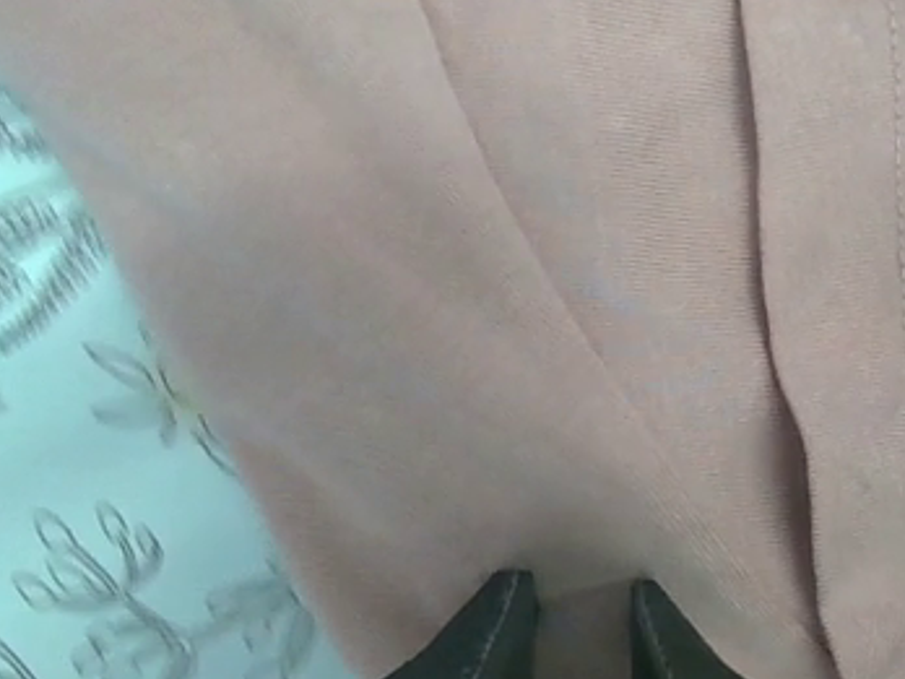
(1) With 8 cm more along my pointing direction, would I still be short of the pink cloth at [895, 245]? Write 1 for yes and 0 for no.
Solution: 0
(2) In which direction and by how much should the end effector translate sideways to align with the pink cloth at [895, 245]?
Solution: Estimate: 4.5 cm to the right.
